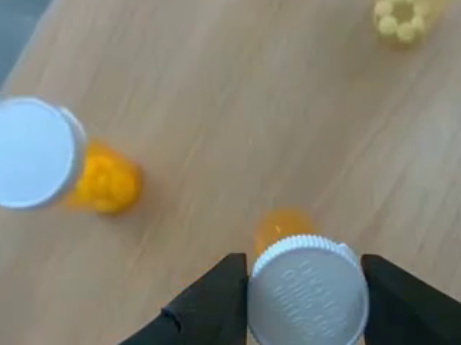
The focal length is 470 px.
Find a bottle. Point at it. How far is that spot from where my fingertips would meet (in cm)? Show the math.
Where the fingertips would meet: pixel (311, 278), depth ≈ 11.0 cm
Bottle: pixel (33, 161), depth ≈ 10.7 cm
Ahead = object depth - fingertip depth = 10.7 - 11.0 = -0.3 cm
Right of the fingertips ≈ -6.4 cm
Down from the fingertips ≈ -2.7 cm
Total distance = sqrt(ahead^2 + right^2 + down^2) = sqrt((-0.3)^2 + (-6.4)^2 + (-2.7)^2) = 7.0 cm
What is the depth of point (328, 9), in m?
0.169
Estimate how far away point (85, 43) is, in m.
0.172
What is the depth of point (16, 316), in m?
0.164
